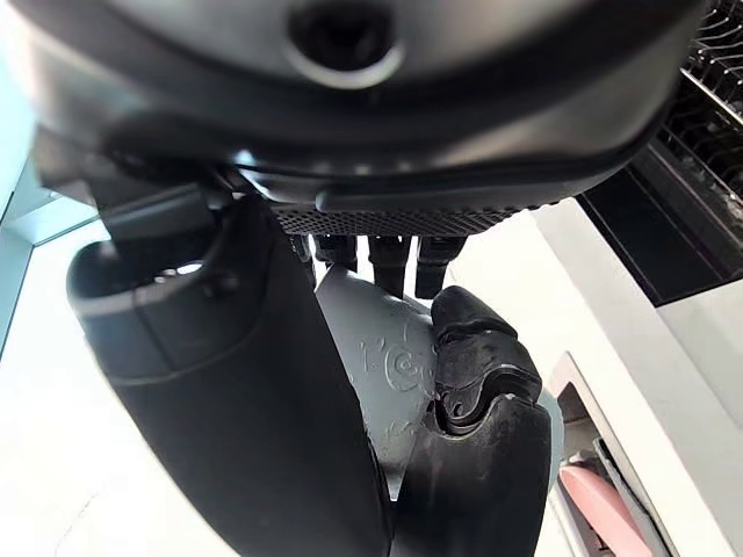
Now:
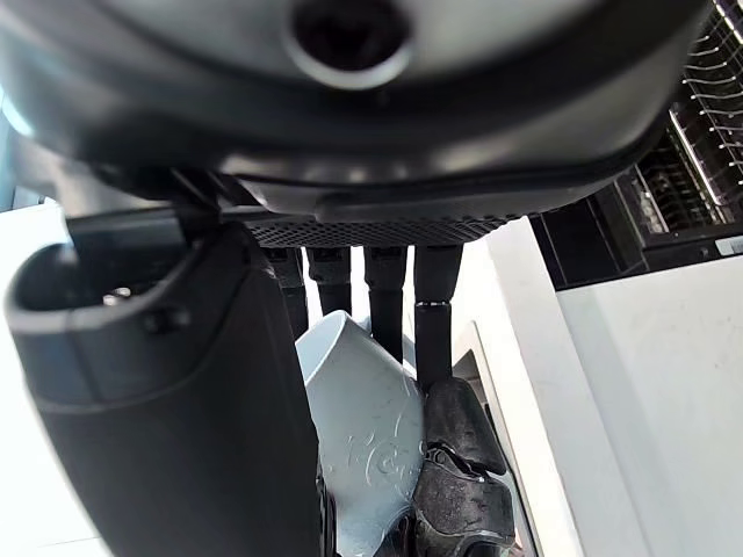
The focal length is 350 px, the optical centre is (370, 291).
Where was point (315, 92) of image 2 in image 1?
on the gripper
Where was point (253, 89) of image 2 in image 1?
on the gripper
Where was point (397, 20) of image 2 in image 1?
on the gripper
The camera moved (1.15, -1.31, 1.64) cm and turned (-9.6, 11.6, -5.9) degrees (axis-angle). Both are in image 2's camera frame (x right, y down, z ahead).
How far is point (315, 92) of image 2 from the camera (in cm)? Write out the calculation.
Same point in image 1: it moves with the camera, so can't triangulate
Depth ≈ 4.6 cm
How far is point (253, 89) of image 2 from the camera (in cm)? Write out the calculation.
Same point in image 1: it moves with the camera, so can't triangulate
Depth ≈ 4.5 cm
